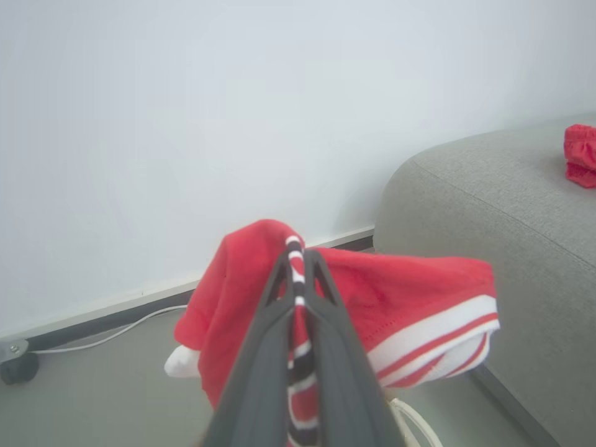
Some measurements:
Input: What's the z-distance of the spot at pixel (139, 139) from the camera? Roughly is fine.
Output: That's 50 centimeters.
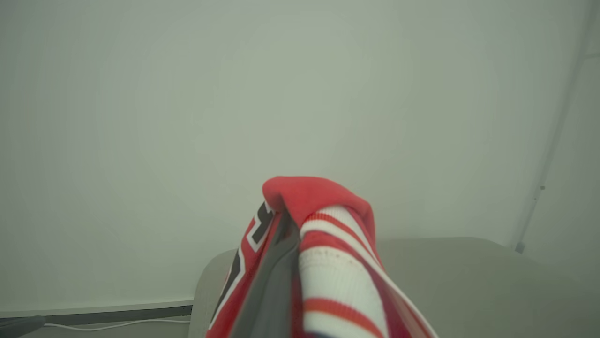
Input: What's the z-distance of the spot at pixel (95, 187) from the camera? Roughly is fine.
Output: That's 63 centimeters.
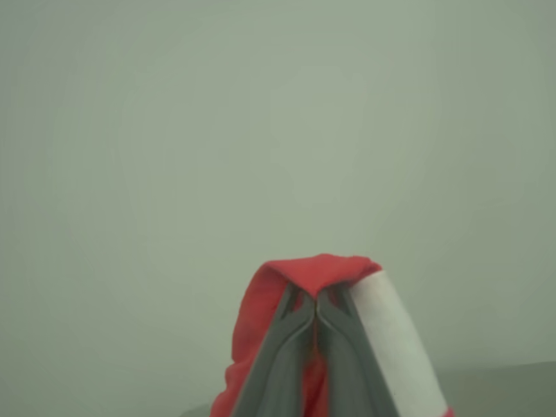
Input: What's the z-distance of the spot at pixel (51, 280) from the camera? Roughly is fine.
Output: That's 64 centimeters.
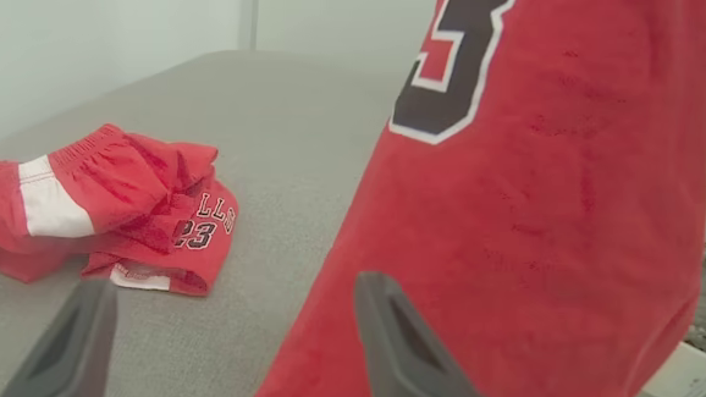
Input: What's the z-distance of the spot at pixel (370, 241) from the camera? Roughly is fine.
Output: That's 22 centimeters.
